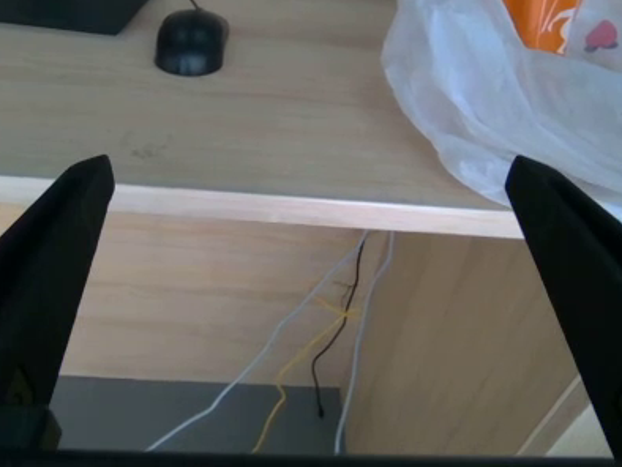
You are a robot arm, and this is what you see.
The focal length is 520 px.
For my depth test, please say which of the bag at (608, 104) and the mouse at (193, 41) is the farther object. the mouse
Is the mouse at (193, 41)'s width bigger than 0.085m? nope
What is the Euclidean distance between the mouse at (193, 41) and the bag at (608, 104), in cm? 26.3cm
